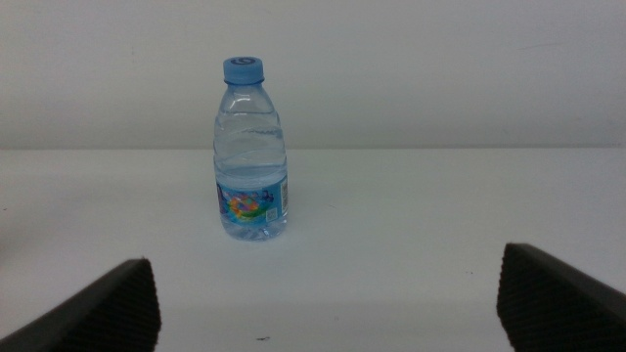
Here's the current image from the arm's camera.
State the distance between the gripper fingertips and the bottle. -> Distance from the claw tips to the bottle is estimated at 0.256 m.
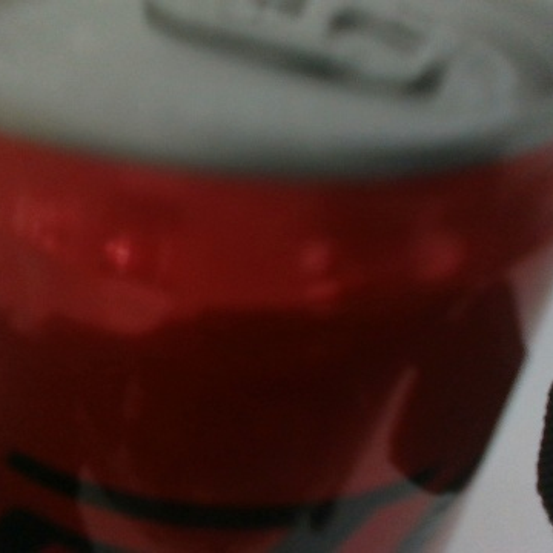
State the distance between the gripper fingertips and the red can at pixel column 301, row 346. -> Distance from the claw tips to the red can is estimated at 0.128 m.
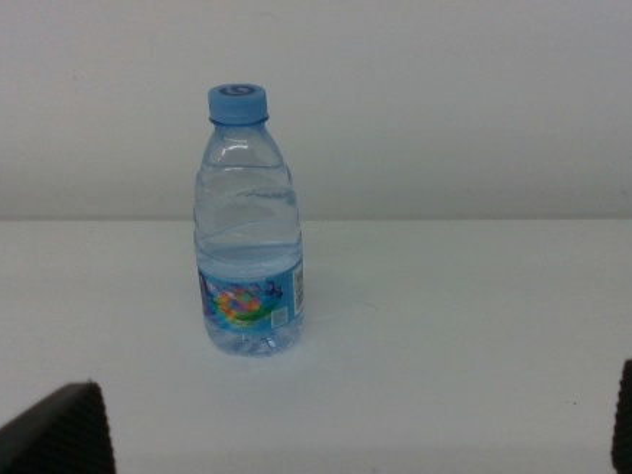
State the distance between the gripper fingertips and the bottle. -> Distance from the claw tips to the bottle is estimated at 0.256 m.
